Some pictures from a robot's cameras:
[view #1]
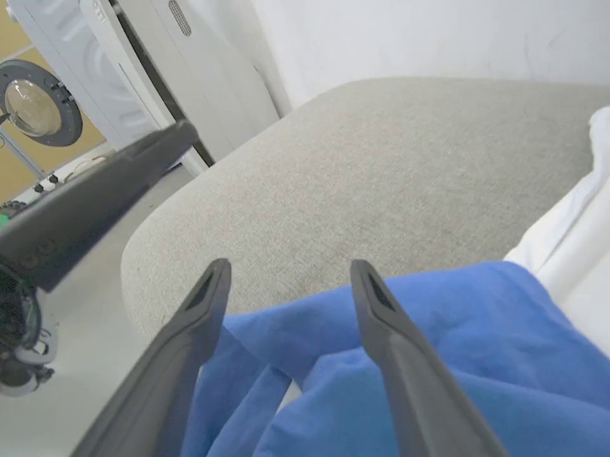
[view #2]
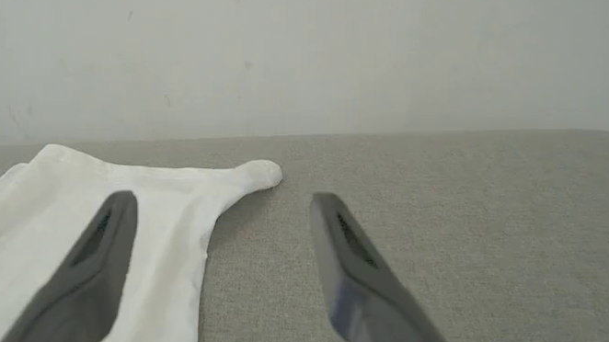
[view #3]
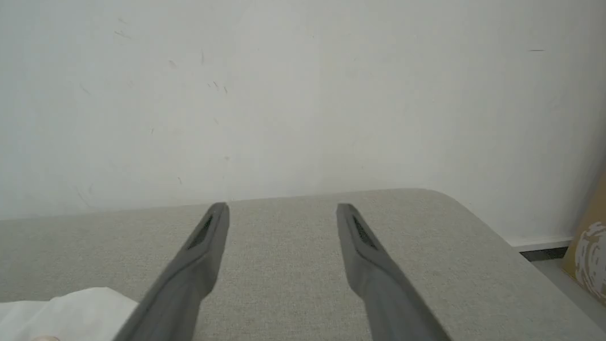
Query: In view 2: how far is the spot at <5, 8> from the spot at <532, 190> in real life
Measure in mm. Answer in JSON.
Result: {"value_mm": 675}
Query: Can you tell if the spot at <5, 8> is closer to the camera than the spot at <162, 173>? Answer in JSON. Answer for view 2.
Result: {"value": false}
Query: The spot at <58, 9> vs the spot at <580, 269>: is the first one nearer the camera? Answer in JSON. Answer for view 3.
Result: {"value": true}
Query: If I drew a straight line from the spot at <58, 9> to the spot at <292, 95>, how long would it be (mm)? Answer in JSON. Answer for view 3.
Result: {"value_mm": 477}
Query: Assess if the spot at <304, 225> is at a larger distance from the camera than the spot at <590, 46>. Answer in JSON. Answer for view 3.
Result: {"value": false}
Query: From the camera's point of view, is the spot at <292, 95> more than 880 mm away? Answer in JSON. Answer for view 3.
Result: {"value": false}
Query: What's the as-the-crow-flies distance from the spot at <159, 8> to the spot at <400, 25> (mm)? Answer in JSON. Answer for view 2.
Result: {"value_mm": 316}
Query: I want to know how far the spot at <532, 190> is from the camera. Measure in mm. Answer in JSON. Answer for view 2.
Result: {"value_mm": 416}
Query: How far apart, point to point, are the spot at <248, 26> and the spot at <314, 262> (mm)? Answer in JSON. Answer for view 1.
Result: {"value_mm": 982}
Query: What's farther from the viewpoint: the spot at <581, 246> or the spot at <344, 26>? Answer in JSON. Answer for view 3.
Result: {"value": "spot at <581, 246>"}
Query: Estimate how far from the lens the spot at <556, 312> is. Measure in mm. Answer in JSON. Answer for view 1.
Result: {"value_mm": 151}
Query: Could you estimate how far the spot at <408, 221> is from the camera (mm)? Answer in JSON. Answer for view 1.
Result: {"value_mm": 228}
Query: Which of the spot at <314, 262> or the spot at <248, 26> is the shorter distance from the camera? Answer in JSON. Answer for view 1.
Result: {"value": "spot at <314, 262>"}
